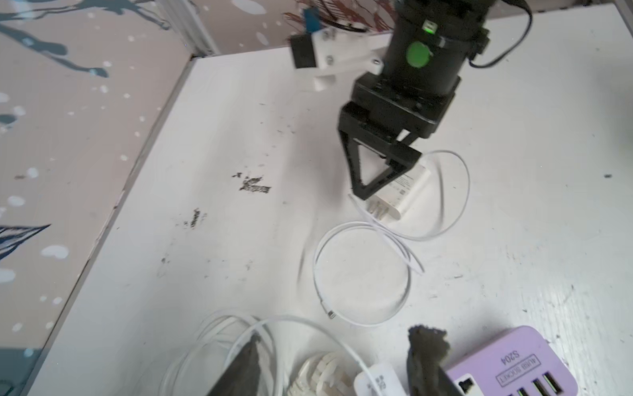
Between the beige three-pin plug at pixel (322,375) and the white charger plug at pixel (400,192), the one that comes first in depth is the beige three-pin plug.
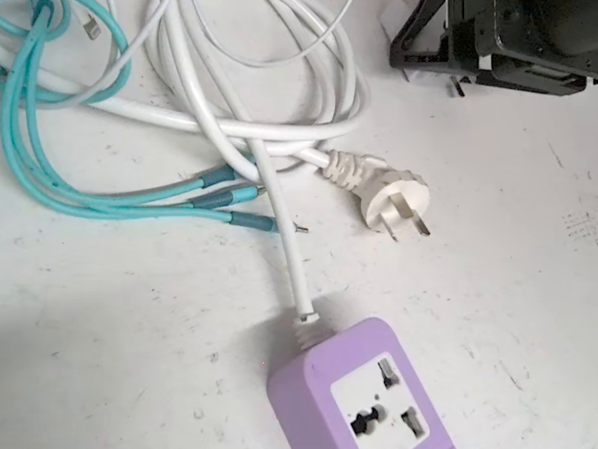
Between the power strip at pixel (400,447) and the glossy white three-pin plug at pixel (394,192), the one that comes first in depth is the power strip.
